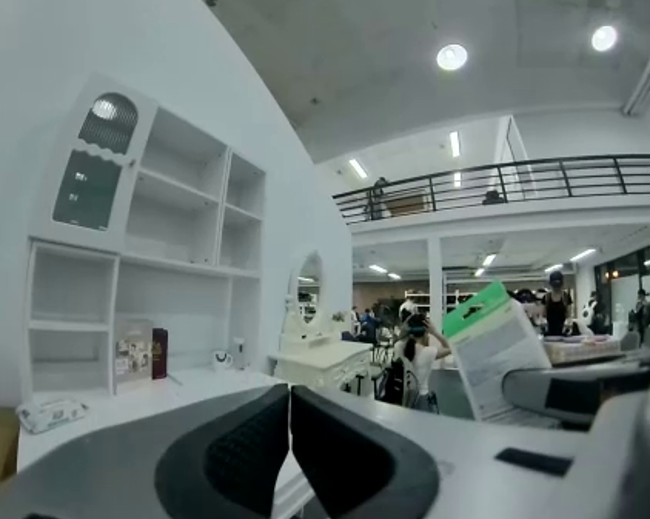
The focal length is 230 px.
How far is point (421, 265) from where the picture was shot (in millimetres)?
6445

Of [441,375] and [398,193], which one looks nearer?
[441,375]

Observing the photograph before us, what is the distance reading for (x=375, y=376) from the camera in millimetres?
2242

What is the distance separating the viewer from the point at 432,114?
4.691 meters

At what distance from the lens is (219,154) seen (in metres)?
1.094

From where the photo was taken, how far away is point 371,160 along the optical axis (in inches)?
253.97

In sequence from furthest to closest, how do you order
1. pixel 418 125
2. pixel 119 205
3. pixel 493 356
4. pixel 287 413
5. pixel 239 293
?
pixel 418 125 > pixel 239 293 > pixel 119 205 > pixel 493 356 > pixel 287 413

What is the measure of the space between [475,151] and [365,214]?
336.7 cm

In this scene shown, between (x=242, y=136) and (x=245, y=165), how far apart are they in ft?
1.441

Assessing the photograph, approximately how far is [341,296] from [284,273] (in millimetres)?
1083

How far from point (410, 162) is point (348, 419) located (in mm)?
6982

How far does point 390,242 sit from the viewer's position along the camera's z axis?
4878mm

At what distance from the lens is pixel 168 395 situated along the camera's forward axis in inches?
26.51

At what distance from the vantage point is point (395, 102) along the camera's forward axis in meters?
4.798

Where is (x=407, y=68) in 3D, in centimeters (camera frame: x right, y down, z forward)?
(181.8, -392.1, 404.0)

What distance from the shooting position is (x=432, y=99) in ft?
14.924

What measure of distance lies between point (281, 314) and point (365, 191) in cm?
440.4

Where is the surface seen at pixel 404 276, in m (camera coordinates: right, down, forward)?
(2.387, 0.495, 6.927)

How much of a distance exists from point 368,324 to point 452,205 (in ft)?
11.547

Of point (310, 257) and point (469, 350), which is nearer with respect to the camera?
point (469, 350)

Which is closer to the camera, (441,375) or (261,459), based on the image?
(261,459)

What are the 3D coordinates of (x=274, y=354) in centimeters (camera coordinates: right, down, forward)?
(-35.2, 69.9, 158.0)

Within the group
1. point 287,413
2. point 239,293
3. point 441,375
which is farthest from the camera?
point 441,375
